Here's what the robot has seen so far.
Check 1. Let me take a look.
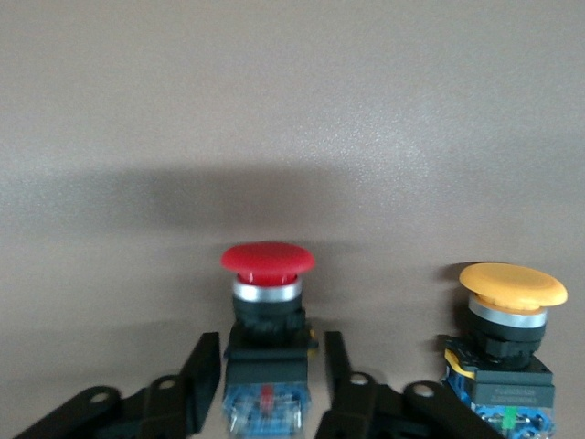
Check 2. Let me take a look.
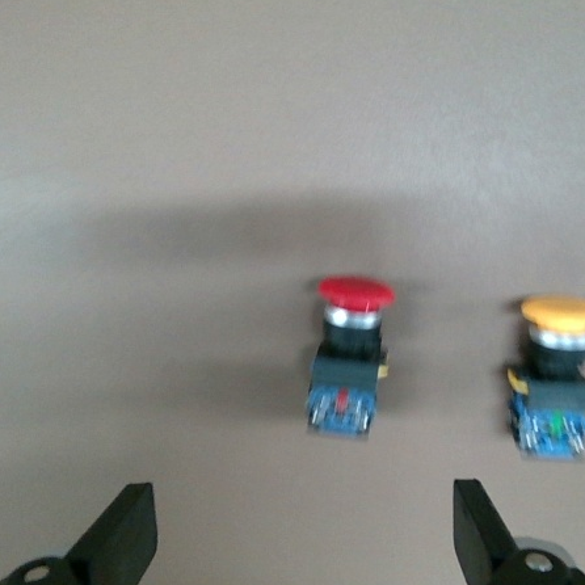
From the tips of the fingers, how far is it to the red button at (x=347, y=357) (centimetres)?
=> 9.7
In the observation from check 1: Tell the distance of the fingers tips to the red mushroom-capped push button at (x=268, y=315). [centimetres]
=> 3.7
